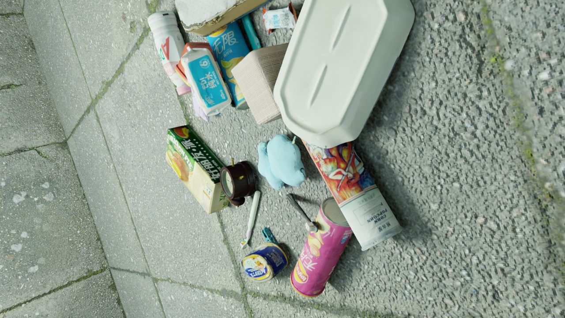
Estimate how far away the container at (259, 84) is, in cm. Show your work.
Edges: (266, 46), (259, 124)
Real size across the view: about 13.8 cm
Apparent size = sqrt((266 - 259)^2 + (124 - 46)^2) = 78 px
Focal length: about 410 px
Distance from the camera = focal length * real size / apparent size = 410 * 13.8 / 78 = 72.5 cm
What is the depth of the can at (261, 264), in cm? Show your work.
Edges: (247, 275), (282, 249)
Real size across the view: about 10.0 cm
Apparent size = sqrt((282 - 247)^2 + (275 - 249)^2) = 44 px
Distance from the camera = focal length * real size / apparent size = 410 * 10.0 / 44 = 93.2 cm
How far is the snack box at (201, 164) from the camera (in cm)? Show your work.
Edges: (168, 128), (228, 205)
Real size across the view: about 25.5 cm
Apparent size = sqrt((228 - 168)^2 + (205 - 128)^2) = 98 px
Distance from the camera = focal length * real size / apparent size = 410 * 25.5 / 98 = 106.7 cm
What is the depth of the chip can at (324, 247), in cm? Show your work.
Edges: (340, 208), (296, 292)
Real size across the view: about 17.2 cm
Apparent size = sqrt((340 - 296)^2 + (292 - 208)^2) = 95 px
Distance from the camera = focal length * real size / apparent size = 410 * 17.2 / 95 = 74.2 cm
